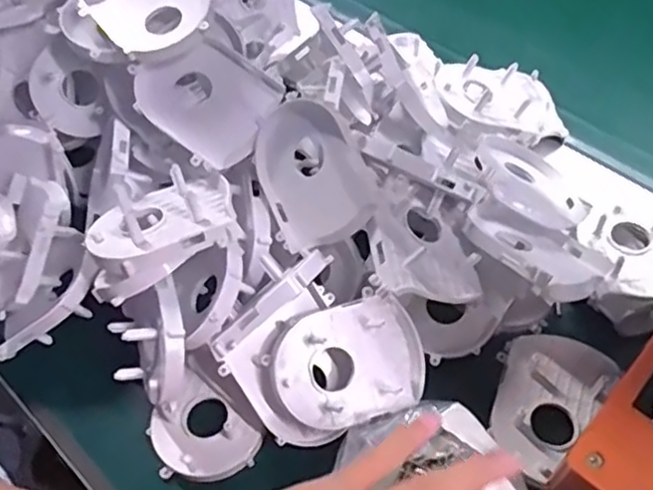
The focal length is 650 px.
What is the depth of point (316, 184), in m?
0.368
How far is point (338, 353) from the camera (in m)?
0.352
